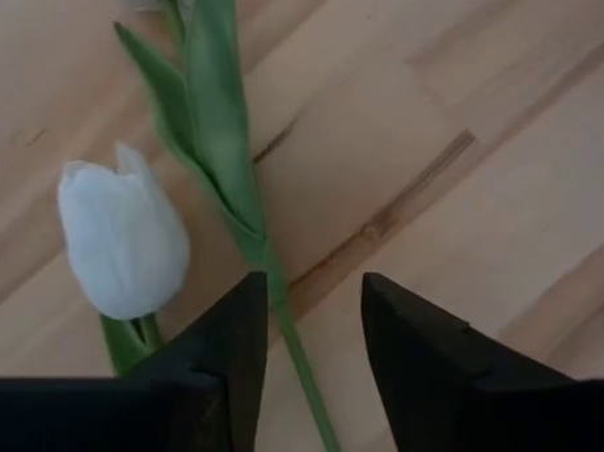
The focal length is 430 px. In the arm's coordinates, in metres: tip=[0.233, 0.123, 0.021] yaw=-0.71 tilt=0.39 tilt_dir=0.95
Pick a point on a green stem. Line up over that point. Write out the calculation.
Green stem: at (296, 354)
Spot straight below the gripper: (314, 283)
Offset right in the image ≈ -0.006 m
Offset up in the image ≈ -0.022 m
Image right, in the arm's axes = (cos(yaw), sin(yaw)) = (cos(-0.71), sin(-0.71)) = (0.758, -0.652)
Image up, in the arm's axes = (-sin(yaw), cos(yaw)) = (0.652, 0.758)
Move = offset right × image right + offset up × image up = -0.006 × (0.758, -0.652) + (-0.022) × (0.652, 0.758) = (-0.019, -0.013) m
Target = tip + move = (0.233, 0.123) + (-0.019, -0.013) = (0.214, 0.110) m
Distance to move = √((-0.019)² + (-0.013)²) = 0.023 m
Lined up already (within 0.02 m)? 0.023 ≥ 0.02, so no
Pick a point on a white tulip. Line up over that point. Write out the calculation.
White tulip: at (123, 236)
Spot straight below the gripper: (314, 283)
Offset right in the image ≈ -0.053 m
Offset up in the image ≈ 0.015 m
Image right, in the arm's axes = (cos(yaw), sin(yaw)) = (cos(-0.71), sin(-0.71)) = (0.758, -0.652)
Image up, in the arm's axes = (-sin(yaw), cos(yaw)) = (0.652, 0.758)
Move = offset right × image right + offset up × image up = -0.053 × (0.758, -0.652) + 0.015 × (0.652, 0.758) = (-0.030, 0.046) m
Target = tip + move = (0.233, 0.123) + (-0.030, 0.046) = (0.203, 0.169) m
Distance to move = √((-0.030)² + 0.046²) = 0.055 m
Lined up already (within 0.02 m)? 0.055 ≥ 0.02, so no
